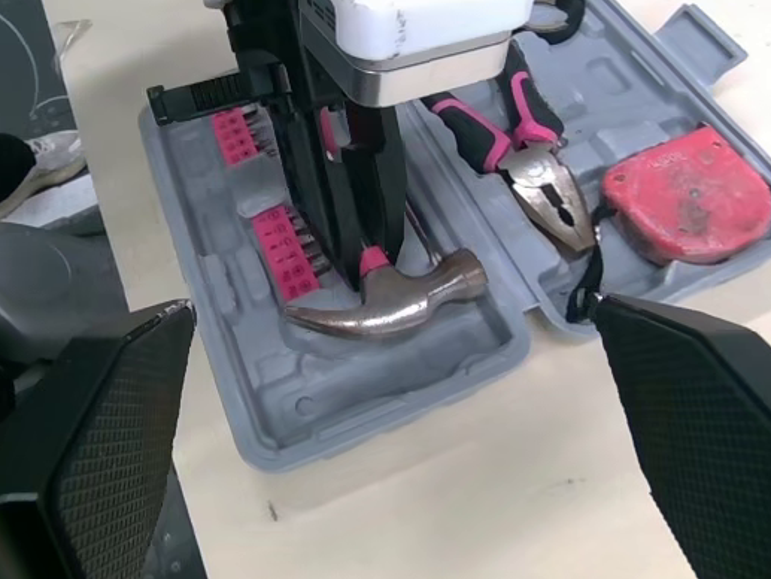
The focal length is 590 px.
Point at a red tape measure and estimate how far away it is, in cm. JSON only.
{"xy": [688, 193], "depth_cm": 23.8}
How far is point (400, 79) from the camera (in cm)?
12.1
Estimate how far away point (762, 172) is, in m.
0.241
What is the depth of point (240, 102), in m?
0.188
